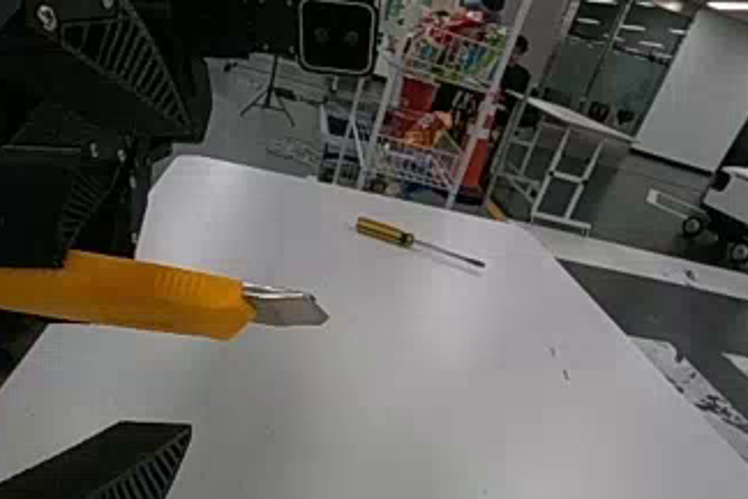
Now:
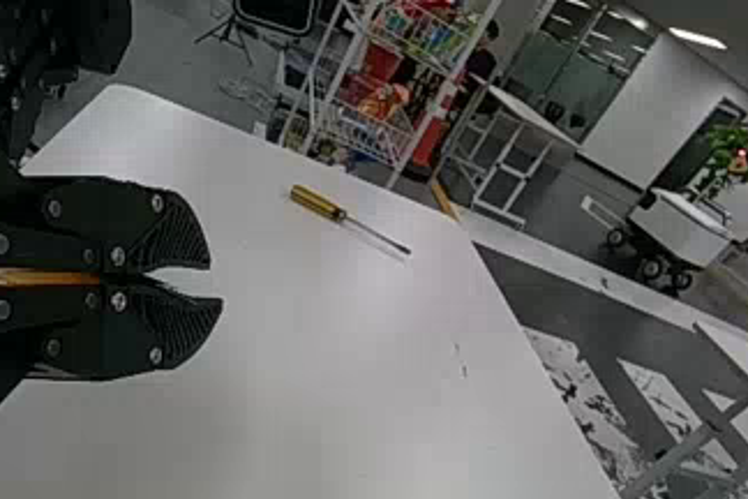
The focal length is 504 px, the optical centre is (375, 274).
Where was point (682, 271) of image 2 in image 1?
out of view
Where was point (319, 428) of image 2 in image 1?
[429, 449]
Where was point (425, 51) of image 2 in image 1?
[461, 73]
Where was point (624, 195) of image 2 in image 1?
[692, 181]
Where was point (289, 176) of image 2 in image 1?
[352, 211]
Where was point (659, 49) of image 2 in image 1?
[699, 27]
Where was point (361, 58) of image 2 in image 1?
[398, 94]
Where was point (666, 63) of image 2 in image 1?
[710, 39]
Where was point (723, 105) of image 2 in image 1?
out of view
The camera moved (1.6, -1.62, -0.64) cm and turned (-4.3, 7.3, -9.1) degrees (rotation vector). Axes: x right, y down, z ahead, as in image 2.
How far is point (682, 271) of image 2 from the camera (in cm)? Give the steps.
Same point in image 1: out of view, so can't triangulate
Depth ~ 440.2 cm
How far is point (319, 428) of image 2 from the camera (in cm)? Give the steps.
Same point in image 1: (429, 449)
Lens distortion: small
Corrected for the turn = (429, 449) rotated by (4.3, -7.3, 9.1) degrees = (340, 409)
Parallax in x = 340 - 319 = 21 px
Pixels from centre = 340 - 375 = -35 px
Depth = (focal length * move right - pixels from centre * move ahead) / parallax = (504 * 1.6 - (-35) * (-0.64)) / 21 = (806.4 - 22.4) / 21 = 784 / 21 = 37.3 cm
